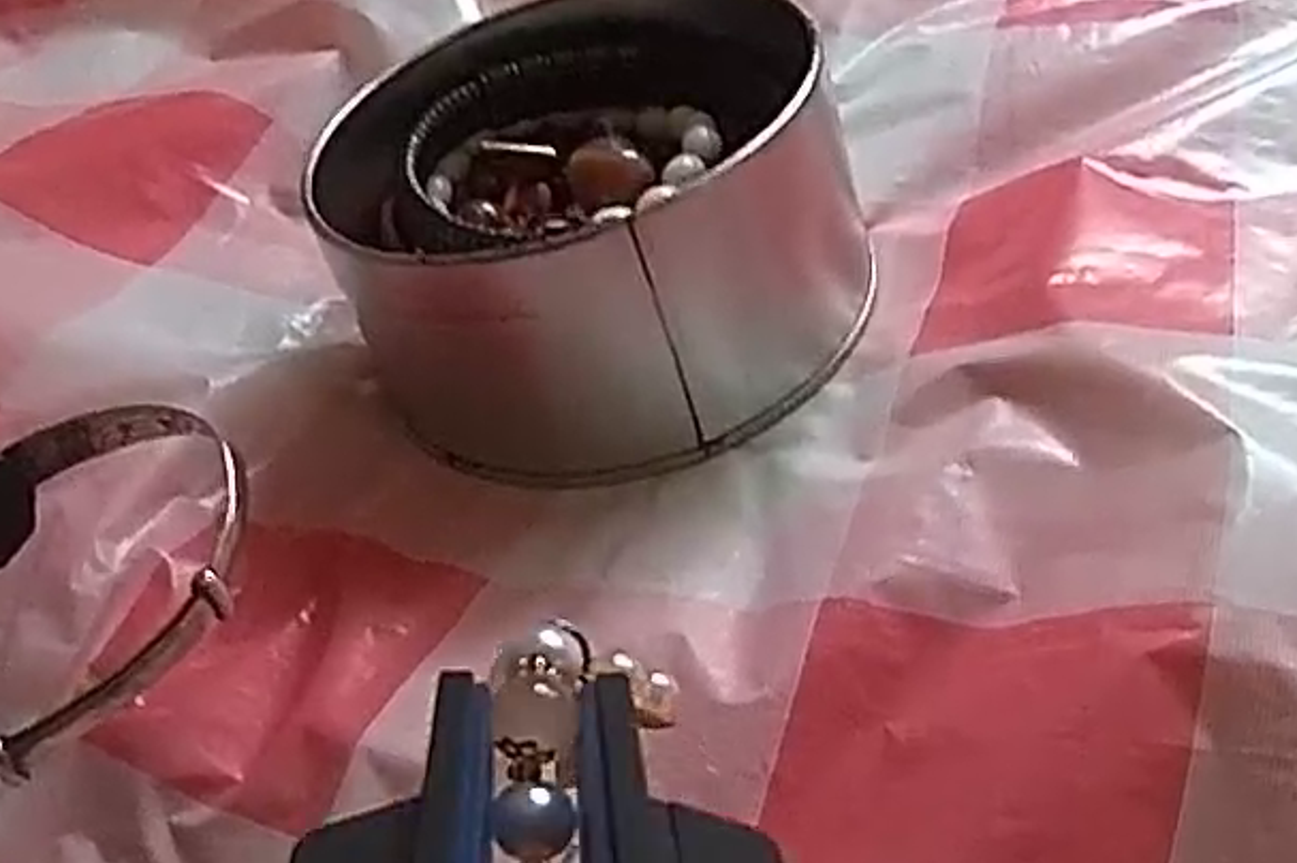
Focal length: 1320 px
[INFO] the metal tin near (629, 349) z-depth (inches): 8.2
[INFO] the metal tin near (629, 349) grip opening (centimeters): 8.8
